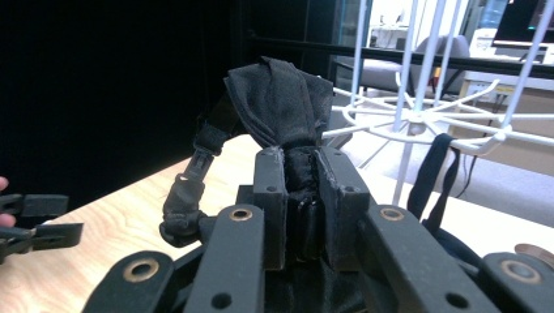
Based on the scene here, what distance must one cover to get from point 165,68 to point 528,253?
1219 mm

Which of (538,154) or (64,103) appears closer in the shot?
(64,103)

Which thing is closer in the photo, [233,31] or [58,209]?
[58,209]

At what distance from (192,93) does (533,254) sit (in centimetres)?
127.0

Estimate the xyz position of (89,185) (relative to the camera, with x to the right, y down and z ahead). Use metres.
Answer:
(-0.673, 0.108, 1.017)

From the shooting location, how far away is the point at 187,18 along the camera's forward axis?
1192 millimetres

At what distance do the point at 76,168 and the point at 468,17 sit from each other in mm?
4121

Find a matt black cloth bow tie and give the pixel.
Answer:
(281, 103)

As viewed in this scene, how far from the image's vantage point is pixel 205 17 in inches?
49.57

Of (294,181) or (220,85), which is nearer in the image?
(294,181)

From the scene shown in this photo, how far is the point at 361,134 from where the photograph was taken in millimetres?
2439

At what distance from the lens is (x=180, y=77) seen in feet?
4.07

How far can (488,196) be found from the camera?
167.8 cm

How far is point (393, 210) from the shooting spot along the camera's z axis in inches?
2.83

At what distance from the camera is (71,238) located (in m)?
0.28

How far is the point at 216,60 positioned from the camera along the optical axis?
1384 millimetres

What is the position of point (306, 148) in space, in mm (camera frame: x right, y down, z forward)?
(12, -3, 110)

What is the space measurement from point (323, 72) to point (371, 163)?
896mm
